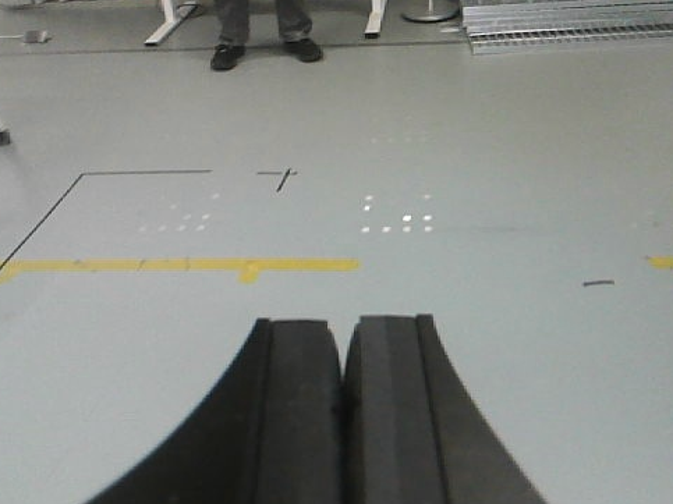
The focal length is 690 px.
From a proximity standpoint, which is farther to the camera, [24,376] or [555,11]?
[555,11]

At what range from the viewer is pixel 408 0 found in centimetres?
332.0

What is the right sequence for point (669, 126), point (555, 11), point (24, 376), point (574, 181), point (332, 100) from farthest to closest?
point (555, 11), point (332, 100), point (669, 126), point (574, 181), point (24, 376)

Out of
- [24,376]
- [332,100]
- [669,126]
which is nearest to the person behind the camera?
[24,376]

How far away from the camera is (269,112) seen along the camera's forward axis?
2374mm

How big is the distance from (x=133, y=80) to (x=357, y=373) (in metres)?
2.819

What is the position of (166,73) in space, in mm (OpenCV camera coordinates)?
(-699, -736, 2780)

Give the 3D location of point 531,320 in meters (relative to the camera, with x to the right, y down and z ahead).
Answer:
(0.396, 0.139, 1.413)

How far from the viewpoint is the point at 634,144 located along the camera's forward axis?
1.974 m

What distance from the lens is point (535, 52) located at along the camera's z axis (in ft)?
8.669

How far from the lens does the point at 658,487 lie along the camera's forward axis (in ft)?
3.586

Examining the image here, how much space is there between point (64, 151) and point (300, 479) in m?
2.353

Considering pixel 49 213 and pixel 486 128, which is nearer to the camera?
pixel 49 213

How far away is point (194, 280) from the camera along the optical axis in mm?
1622

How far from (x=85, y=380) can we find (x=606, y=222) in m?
1.229

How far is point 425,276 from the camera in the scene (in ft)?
5.112

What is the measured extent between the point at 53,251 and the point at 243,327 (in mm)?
632

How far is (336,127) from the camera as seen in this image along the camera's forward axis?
2.234 m

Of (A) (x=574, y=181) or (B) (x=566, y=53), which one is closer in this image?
(A) (x=574, y=181)

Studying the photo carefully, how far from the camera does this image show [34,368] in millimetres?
1433

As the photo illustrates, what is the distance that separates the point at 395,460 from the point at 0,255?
1.880 metres

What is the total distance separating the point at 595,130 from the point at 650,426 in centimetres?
113.5

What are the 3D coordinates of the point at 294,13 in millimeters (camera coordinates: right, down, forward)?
(-170, -969, 2716)
